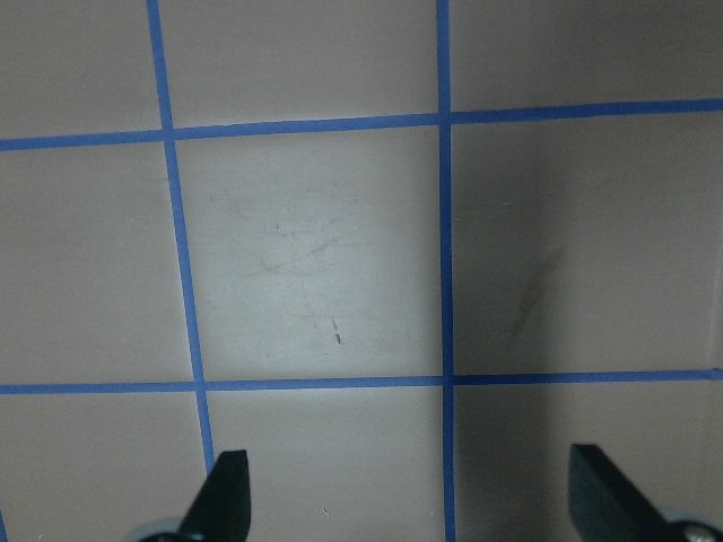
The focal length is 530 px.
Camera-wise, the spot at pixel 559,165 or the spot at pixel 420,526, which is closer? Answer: the spot at pixel 559,165
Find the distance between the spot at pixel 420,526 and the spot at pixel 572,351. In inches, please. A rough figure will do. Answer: 9 inches
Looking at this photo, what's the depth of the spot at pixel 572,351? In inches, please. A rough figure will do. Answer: 19 inches
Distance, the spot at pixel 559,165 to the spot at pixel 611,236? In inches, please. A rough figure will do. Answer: 3 inches
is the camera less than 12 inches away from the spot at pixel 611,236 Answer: no
